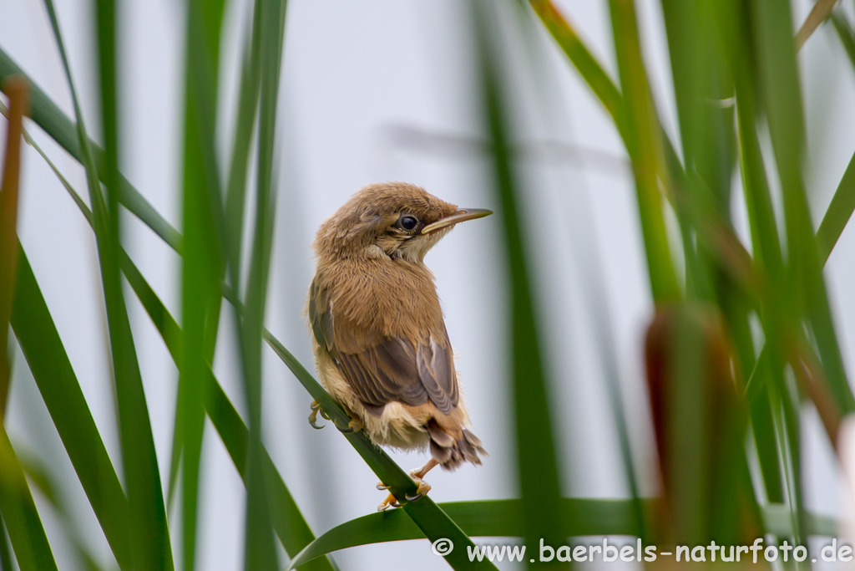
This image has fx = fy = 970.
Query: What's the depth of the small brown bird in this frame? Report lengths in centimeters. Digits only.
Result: 26.4
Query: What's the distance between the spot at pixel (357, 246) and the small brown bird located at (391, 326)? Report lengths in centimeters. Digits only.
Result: 4.6
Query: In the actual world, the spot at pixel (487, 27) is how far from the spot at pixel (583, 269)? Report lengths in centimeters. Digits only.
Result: 4.0
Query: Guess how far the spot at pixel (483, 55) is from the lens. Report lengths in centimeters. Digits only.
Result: 13.8
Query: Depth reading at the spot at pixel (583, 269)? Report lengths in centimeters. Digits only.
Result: 15.1
